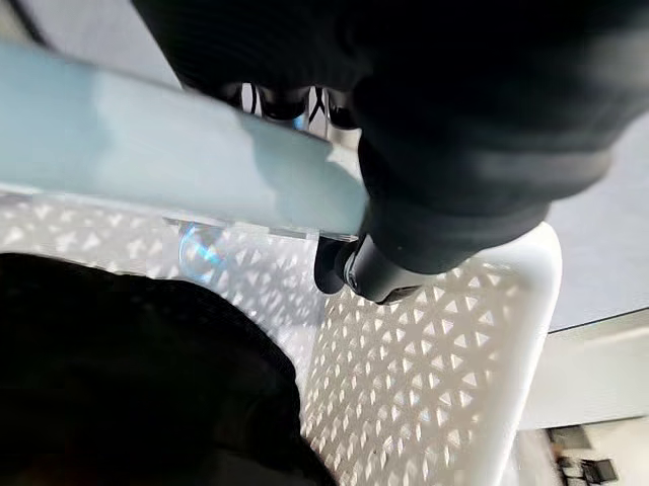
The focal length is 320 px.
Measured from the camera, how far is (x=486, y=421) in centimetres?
16.6

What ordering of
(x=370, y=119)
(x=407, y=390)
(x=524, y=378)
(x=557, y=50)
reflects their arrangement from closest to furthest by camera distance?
1. (x=557, y=50)
2. (x=370, y=119)
3. (x=524, y=378)
4. (x=407, y=390)

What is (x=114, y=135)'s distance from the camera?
0.242 feet

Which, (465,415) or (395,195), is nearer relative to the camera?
(395,195)

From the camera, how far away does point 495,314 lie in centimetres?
16.7

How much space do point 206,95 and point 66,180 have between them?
0.135 feet

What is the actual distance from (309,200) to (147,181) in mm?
42

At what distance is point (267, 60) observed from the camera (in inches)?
2.65

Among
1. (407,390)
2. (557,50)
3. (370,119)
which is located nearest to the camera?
(557,50)

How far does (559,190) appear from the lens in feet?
0.207

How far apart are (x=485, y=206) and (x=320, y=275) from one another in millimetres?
107

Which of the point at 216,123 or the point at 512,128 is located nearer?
the point at 512,128

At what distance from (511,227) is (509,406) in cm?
13.1

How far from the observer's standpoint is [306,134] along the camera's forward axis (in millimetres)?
95

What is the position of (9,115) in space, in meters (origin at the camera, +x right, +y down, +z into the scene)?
(-0.067, -0.031, 0.065)

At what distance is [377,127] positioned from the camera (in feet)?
0.201

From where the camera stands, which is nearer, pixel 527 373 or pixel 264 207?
pixel 264 207

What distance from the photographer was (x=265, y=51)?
0.065 meters

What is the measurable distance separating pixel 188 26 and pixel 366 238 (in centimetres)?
6.9

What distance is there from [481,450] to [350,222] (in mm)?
146

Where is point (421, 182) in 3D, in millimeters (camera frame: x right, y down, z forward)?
(18, -16, 63)

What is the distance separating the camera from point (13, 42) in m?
0.063

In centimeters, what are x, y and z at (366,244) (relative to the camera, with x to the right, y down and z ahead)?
(1.2, -0.5, 10.2)
